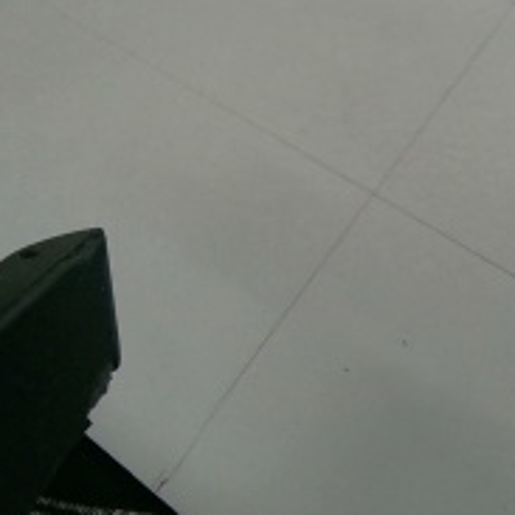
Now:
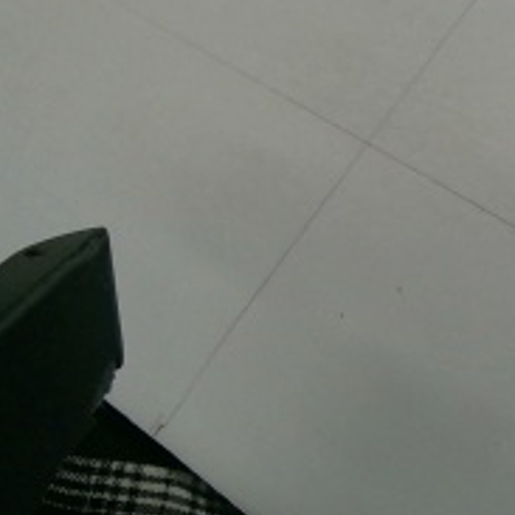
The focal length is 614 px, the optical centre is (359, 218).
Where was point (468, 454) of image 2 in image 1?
out of view
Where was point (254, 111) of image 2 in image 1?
[262, 159]
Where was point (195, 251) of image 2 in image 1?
[201, 301]
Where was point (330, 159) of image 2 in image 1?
[336, 208]
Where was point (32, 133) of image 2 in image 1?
[42, 180]
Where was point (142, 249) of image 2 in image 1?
[148, 298]
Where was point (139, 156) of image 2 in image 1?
[147, 204]
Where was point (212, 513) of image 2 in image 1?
out of view
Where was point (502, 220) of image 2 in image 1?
[508, 273]
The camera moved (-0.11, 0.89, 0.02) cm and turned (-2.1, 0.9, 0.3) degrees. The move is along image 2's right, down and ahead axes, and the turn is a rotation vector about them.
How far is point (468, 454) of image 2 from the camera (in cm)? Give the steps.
Same point in image 1: out of view, so can't triangulate
Depth ≈ 16.7 cm
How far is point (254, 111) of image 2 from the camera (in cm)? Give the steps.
Same point in image 1: (262, 159)
Lens distortion: small
Without the rotation = (262, 159) rotated by (2.1, -0.9, -0.3) degrees = (251, 137)
Disparity in y = 137 − 111 = 26 px
Pixels from centre = 137 − 218 = -81 px
Depth = (focal length × move down − pixels from centre × move ahead) / disparity = (614 × 0.89 − (-81) × 0.02) / 26 = (546.46 − (-1.62)) / 26 = 548.08 / 26 = 21.1 cm
